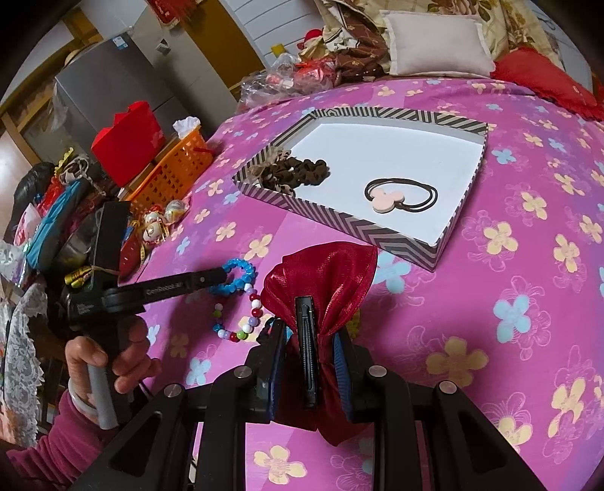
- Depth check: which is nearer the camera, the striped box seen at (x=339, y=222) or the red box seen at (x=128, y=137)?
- the striped box
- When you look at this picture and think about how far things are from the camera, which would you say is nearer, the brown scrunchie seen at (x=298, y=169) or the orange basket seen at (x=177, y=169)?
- the brown scrunchie
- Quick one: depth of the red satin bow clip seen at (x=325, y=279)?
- 11.6 cm
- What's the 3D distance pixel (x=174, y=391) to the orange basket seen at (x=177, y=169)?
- 61.2 cm
